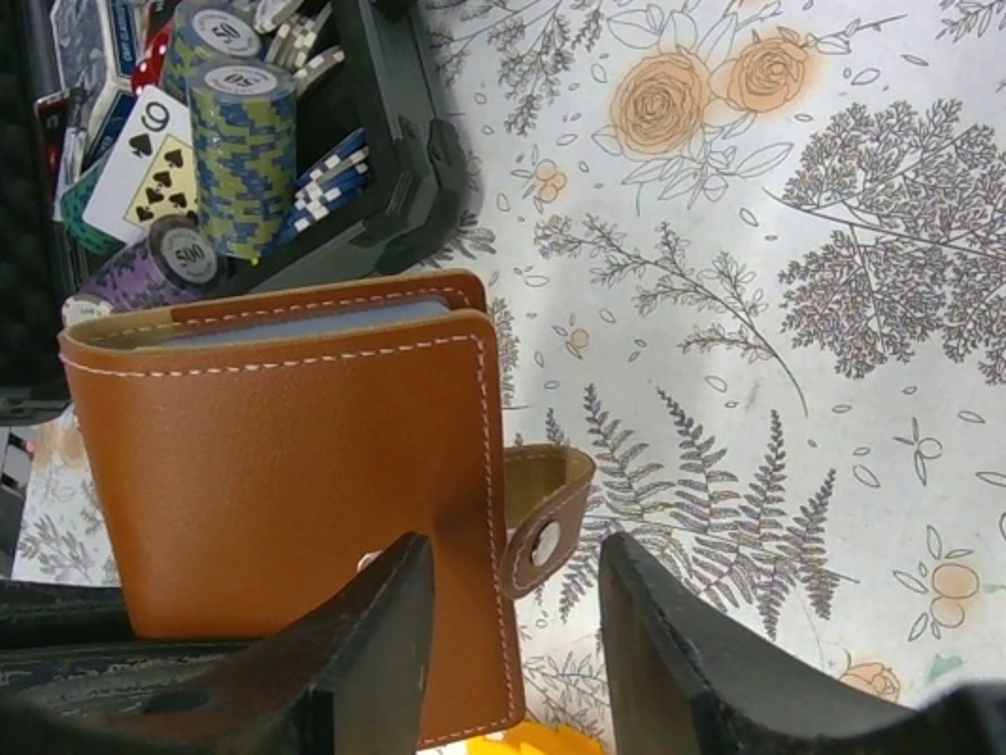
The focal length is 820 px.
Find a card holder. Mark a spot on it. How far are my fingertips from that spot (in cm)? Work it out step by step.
Where the fingertips would meet: pixel (514, 551), depth ≈ 14.9 cm
Card holder: pixel (291, 408), depth ≈ 13.8 cm
Forward = object depth − fingertip depth = 13.8 − 14.9 = -1.1 cm
Right of the fingertips ≈ -3.8 cm
Down from the fingertips ≈ -2.5 cm
Straight-line distance = √(forward² + right² + down²) = √((-1.1)² + (-3.8)² + (-2.5)²) = 4.7 cm
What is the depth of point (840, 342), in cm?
27.0
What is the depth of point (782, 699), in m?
0.074
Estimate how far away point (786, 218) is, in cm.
28.1
